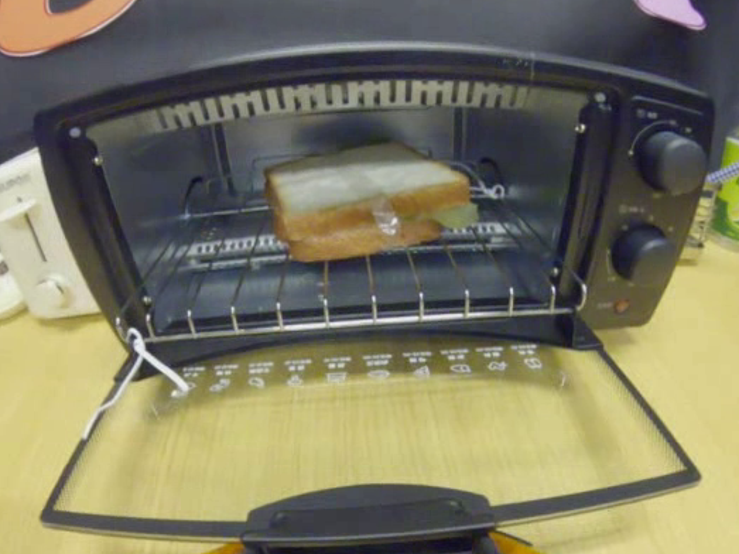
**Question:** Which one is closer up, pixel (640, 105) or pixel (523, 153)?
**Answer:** Pixel (640, 105) is nearer.

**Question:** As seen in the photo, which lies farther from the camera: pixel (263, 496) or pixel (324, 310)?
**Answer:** Pixel (324, 310) is the farther one.

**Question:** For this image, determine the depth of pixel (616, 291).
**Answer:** Close to 23.8 centimetres.

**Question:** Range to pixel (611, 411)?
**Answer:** Roughly 20.8 centimetres.

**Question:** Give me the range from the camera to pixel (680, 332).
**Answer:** Depth: 27.1 centimetres.

